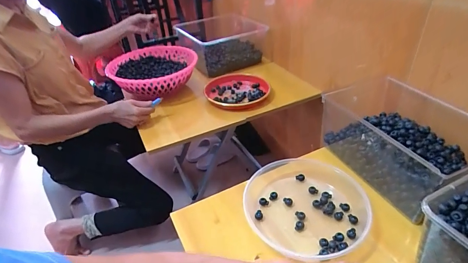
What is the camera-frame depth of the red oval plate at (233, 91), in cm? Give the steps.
Edge pixels: (203, 91), (270, 91)
Real span across the line of sight ≈ 22.9 cm
Span in the image = 270 - 203 = 67 px
Focal length ≈ 290 px
Depth = focal length · real span / span in the image = 290 · 22.9 / 67 = 99.1 cm
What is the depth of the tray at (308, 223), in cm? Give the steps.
Edge pixels: (243, 210), (372, 210)
Real span across the line of sight ≈ 25.4 cm
Span in the image = 372 - 243 = 129 px
Depth = focal length · real span / span in the image = 290 · 25.4 / 129 = 57.1 cm
